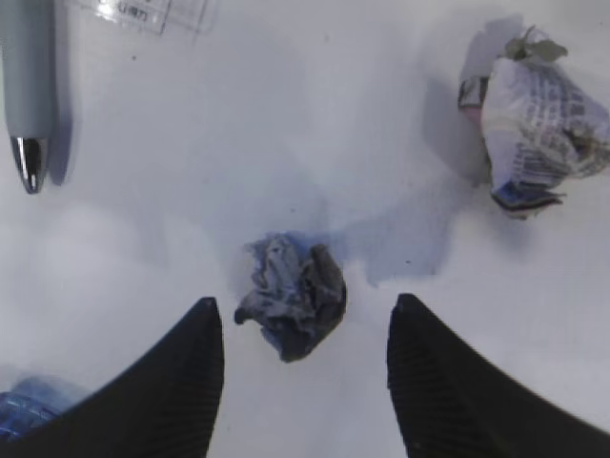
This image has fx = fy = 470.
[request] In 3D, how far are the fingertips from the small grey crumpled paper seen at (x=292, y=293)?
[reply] 0.5 cm
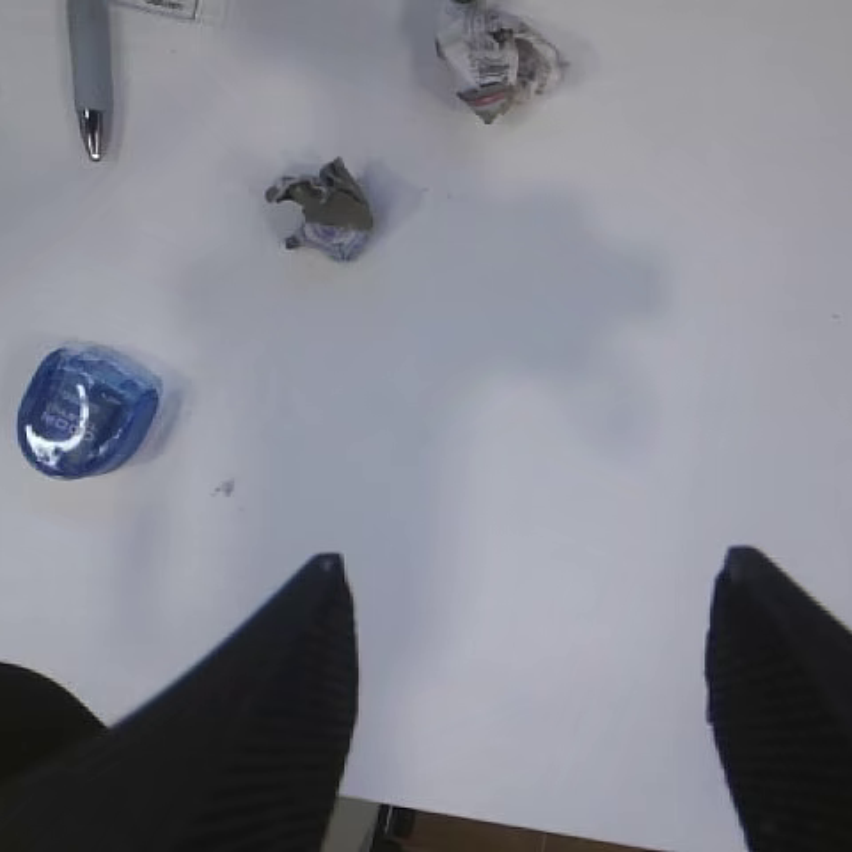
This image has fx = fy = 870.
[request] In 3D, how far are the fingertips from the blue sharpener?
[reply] 22.3 cm
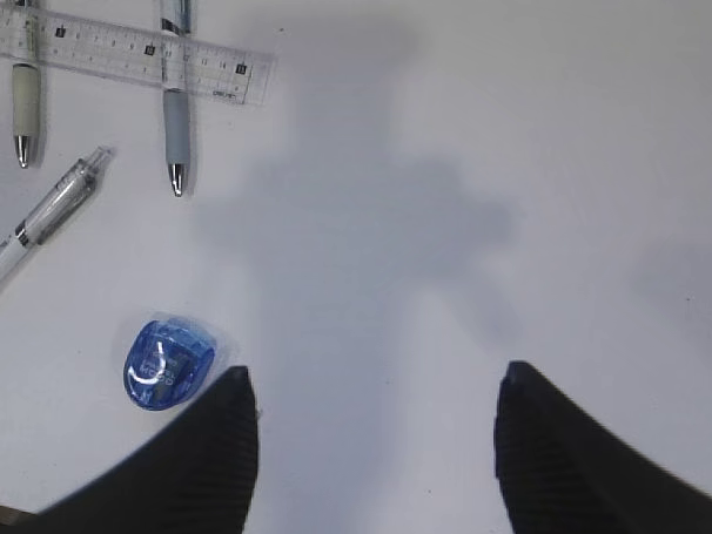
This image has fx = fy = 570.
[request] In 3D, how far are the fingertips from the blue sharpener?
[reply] 19.2 cm
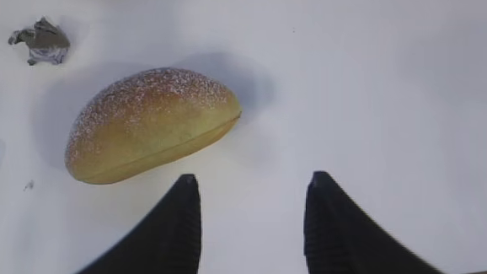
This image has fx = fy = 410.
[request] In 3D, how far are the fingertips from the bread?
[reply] 14.4 cm
